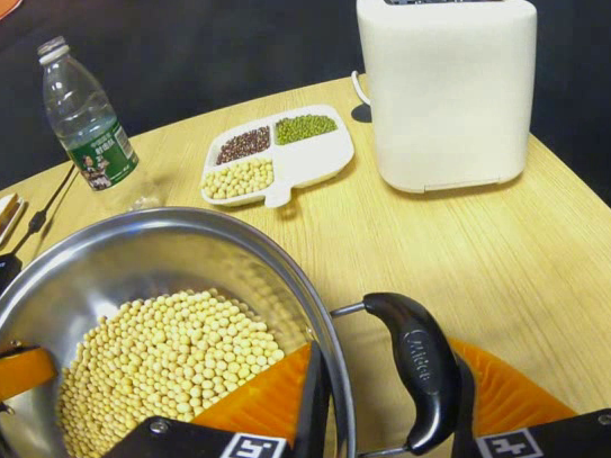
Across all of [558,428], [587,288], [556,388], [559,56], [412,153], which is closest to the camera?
[558,428]

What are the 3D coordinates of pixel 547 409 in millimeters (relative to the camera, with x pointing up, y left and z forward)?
(-62, -64, 74)

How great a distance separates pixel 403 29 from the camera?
17.1 centimetres

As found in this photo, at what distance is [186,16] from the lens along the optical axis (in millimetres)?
470

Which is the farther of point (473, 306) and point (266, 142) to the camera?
point (266, 142)

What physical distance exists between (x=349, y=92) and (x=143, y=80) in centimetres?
37.5

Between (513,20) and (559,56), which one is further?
(559,56)

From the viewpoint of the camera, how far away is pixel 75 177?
51.2 centimetres

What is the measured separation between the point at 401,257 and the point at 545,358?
12.0cm

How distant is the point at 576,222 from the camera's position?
20.4 centimetres

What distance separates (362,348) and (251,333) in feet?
0.22

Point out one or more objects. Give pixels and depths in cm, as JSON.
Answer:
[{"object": "pot", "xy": [138, 259], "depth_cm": 24.0}, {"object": "white toaster", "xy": [448, 86], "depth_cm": 19.1}]

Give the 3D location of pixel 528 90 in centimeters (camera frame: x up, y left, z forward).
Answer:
(10.3, -14.5, 18.8)

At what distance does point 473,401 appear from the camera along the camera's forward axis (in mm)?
88

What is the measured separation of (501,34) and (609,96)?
529mm

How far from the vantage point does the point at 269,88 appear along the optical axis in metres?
0.58

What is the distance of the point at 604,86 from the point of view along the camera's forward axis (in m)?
0.43

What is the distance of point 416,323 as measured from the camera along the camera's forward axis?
0.13 meters
